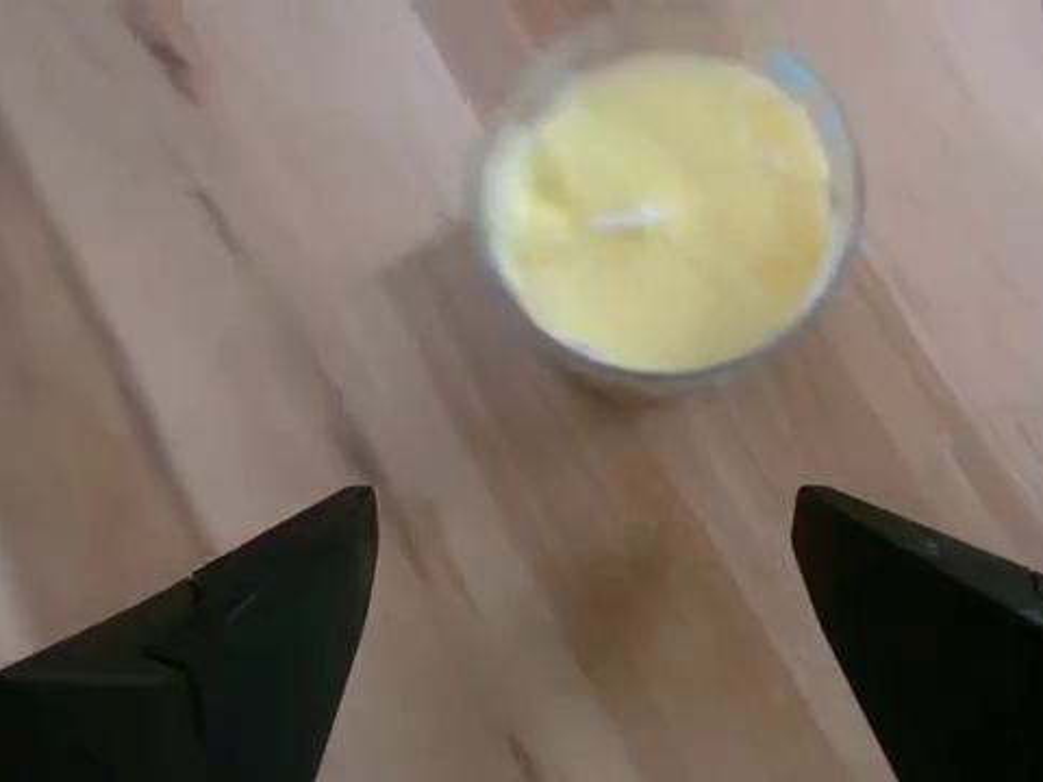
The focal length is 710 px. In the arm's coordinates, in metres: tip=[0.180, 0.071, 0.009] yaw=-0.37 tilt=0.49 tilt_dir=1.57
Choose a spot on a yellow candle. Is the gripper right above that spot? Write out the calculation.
Yellow candle: at (661, 213)
Spot straight below the gripper: (614, 504)
Gap right in the image ≈ 0.010 m
Gap up in the image ≈ 0.043 m
Image right, in the arm's axes = (cos(yaw), sin(yaw)) = (cos(-0.37), sin(-0.37)) = (0.932, -0.362)
Image up, in the arm's axes = (-sin(yaw), cos(yaw)) = (0.362, 0.932)
Move = gap right × image right + gap up × image up = 0.010 × (0.932, -0.362) + 0.043 × (0.362, 0.932) = (0.025, 0.036) m
Goal = tip + move = (0.180, 0.071) + (0.025, 0.036) = (0.205, 0.107) m
Length of the move = √(0.025² + 0.036²) = 0.044 m
Lined up (within 0.02 m)? 0.044 ≥ 0.02, so no
